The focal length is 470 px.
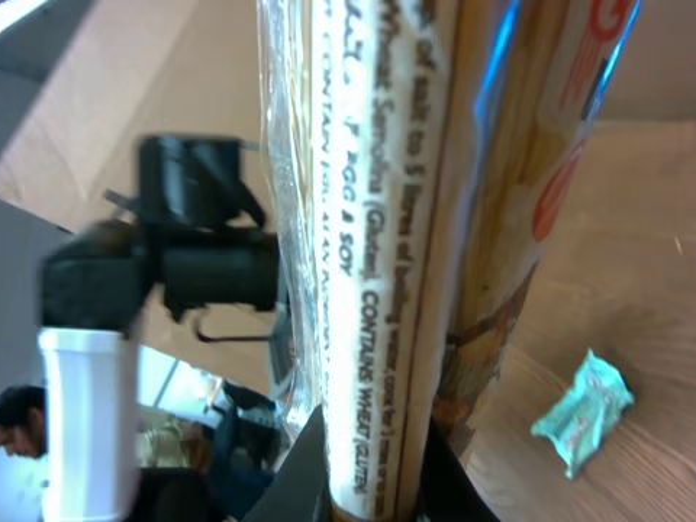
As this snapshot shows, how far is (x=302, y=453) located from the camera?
7.1 cm

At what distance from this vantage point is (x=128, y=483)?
39.8 centimetres

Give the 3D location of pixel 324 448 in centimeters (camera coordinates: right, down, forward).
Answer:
(-0.3, 2.8, 7.2)

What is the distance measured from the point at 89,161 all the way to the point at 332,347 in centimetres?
90.5

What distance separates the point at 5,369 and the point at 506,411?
3.792 meters

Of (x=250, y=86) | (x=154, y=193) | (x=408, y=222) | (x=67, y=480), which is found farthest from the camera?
(x=250, y=86)

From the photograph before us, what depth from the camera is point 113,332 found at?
340 mm

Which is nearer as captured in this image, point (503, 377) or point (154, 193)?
point (154, 193)

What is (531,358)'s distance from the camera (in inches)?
25.53

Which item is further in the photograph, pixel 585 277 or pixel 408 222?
pixel 585 277

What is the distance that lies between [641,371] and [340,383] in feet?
1.780

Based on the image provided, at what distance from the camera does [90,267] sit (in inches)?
12.64

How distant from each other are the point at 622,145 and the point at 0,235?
379.5cm

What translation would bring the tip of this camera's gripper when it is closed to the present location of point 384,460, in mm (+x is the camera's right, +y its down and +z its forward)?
(-1, -6, -28)

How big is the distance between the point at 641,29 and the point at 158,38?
0.762m

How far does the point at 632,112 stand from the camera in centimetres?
66.7

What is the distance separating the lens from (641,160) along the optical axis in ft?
2.043

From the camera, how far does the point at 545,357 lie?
62.7 centimetres

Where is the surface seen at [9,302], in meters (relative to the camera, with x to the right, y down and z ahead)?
(-2.296, 0.281, 3.341)

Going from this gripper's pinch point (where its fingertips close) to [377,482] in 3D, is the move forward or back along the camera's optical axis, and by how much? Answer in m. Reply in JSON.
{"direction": "back", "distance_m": 0.028}

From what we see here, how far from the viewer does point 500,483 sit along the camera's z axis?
1.965ft

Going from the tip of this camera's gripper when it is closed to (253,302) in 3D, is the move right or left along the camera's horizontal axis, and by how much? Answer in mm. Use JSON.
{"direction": "left", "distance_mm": 76}

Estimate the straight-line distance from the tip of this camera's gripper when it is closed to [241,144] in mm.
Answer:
279

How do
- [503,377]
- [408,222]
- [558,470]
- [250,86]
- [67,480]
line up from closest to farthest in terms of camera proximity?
1. [408,222]
2. [67,480]
3. [558,470]
4. [503,377]
5. [250,86]

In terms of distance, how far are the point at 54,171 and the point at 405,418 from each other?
93.0 cm

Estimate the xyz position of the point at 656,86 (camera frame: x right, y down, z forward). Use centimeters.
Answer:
(40.6, -23.0, 58.6)
